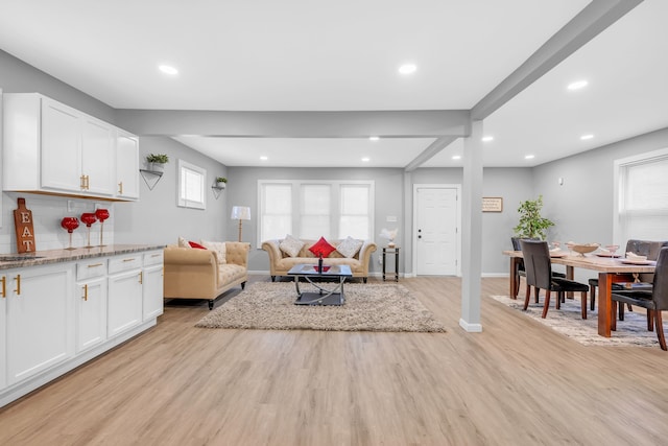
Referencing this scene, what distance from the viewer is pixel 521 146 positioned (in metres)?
5.25

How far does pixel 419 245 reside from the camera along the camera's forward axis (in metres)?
7.16

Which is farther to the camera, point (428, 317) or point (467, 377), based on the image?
point (428, 317)

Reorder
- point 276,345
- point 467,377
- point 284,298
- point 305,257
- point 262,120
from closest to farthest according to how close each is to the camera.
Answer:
1. point 467,377
2. point 276,345
3. point 262,120
4. point 284,298
5. point 305,257

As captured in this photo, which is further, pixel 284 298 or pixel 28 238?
pixel 284 298

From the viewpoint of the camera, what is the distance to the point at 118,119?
12.0 ft

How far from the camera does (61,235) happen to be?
117 inches

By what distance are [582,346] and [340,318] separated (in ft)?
8.25

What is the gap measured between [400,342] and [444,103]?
8.54 ft

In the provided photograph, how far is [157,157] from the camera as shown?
13.8ft

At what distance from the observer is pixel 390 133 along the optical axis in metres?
3.59

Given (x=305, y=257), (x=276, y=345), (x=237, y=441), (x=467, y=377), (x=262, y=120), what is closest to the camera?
(x=237, y=441)

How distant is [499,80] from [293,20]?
77.9 inches

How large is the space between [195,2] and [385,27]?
124 cm

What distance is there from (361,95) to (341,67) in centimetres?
59

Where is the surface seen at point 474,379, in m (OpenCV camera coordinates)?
(1.09, 1.22, 2.36)

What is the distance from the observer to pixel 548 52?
2.21 meters

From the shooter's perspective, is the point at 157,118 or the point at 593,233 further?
the point at 593,233

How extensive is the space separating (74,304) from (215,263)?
6.04ft

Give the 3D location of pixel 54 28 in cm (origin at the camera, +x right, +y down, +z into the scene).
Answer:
(-199, -138, 216)

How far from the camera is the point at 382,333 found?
3322 millimetres

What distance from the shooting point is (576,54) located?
243 centimetres

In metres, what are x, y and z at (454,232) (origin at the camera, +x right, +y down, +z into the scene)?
(2.83, 0.22, 7.13)
